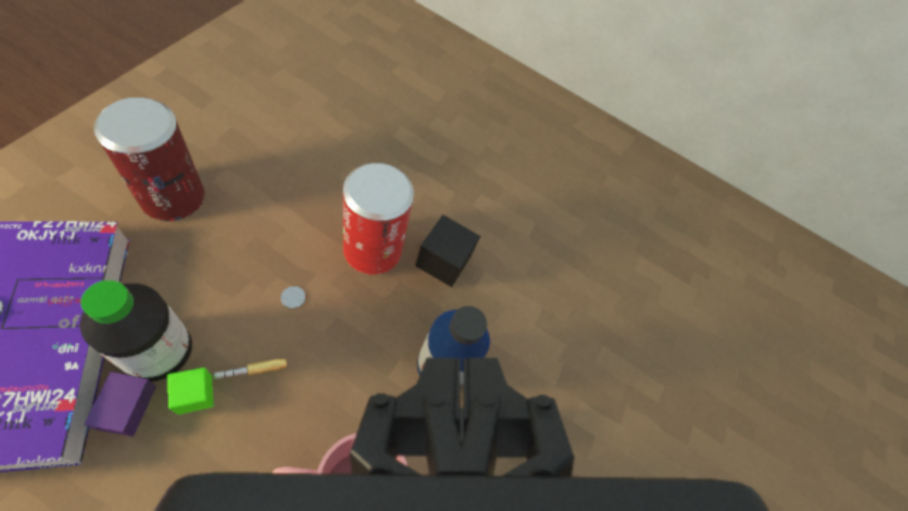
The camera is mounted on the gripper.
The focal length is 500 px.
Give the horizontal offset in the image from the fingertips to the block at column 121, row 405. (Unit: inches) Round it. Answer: Left 11 inches
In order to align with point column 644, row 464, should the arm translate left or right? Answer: Right
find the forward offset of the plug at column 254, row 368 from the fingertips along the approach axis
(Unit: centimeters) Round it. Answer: 26 centimeters
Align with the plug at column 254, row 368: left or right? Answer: Left
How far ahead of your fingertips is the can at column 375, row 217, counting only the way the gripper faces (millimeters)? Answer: 297 millimeters
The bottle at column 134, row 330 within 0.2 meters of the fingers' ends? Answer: Nope
